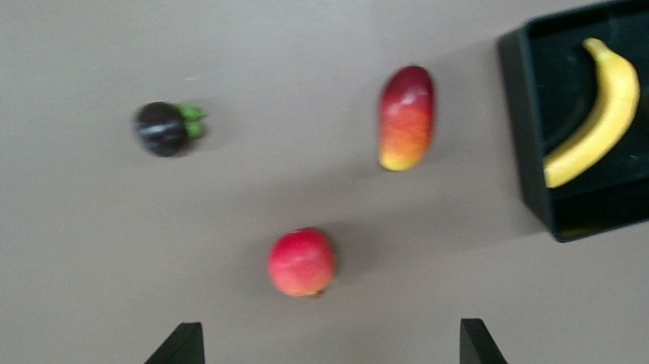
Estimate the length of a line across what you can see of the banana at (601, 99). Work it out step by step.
Physical span: about 15.2 cm
Edges: (576, 177), (617, 54)
Apparent span = sqrt((617 - 576)^2 + (177 - 54)^2) = 130 px
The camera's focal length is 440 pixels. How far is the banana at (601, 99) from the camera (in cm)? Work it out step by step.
Distance = focal length * physical span / apparent span = 440 * 15.2 / 130 = 51.4 cm
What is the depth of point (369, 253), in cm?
56.6
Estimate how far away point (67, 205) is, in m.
0.530
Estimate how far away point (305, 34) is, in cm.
50.1
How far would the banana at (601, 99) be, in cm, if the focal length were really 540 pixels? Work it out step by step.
Distance = focal length * physical span / apparent span = 540 * 15.2 / 130 = 63.1 cm
